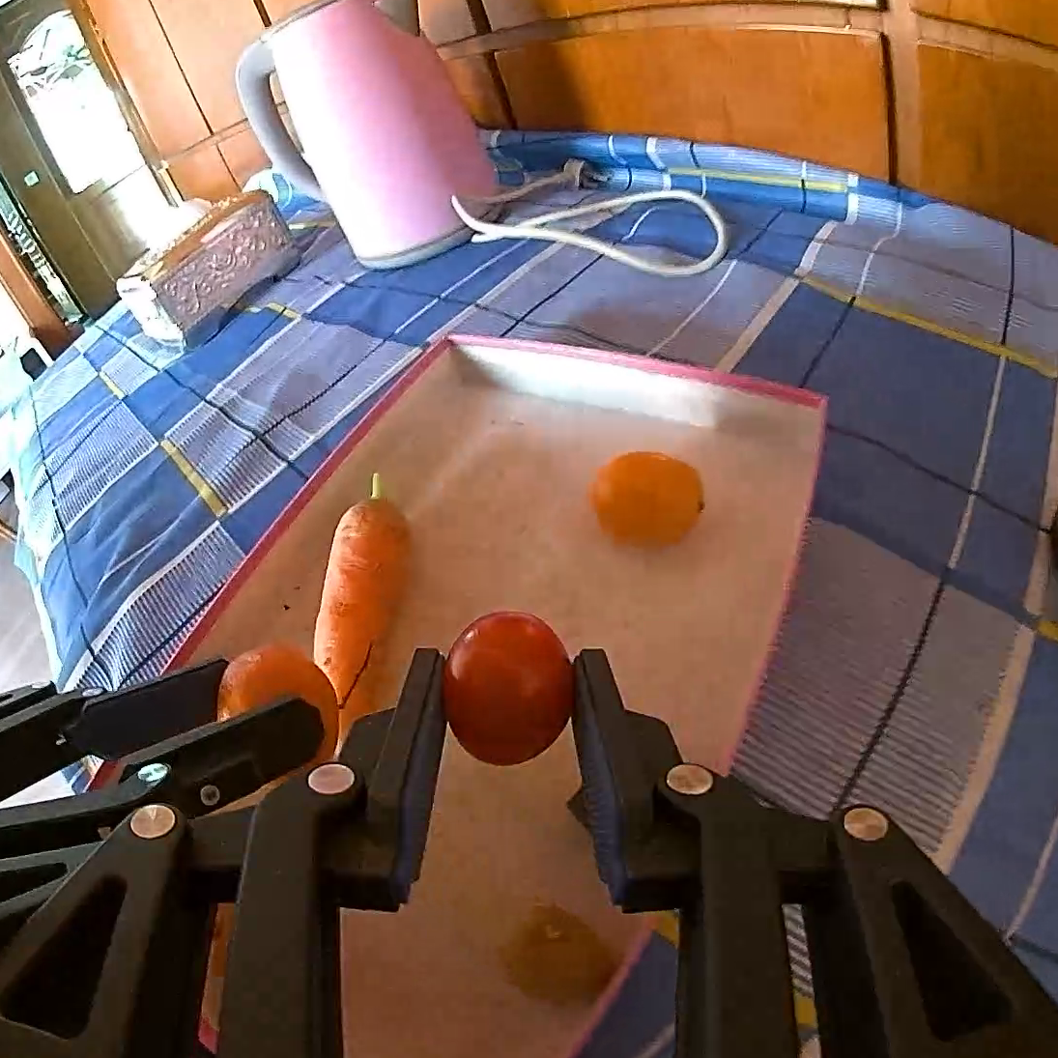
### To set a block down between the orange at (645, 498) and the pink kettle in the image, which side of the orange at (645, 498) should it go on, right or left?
left

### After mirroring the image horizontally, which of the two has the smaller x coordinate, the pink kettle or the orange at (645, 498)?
the orange

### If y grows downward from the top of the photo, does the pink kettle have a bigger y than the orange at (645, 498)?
no

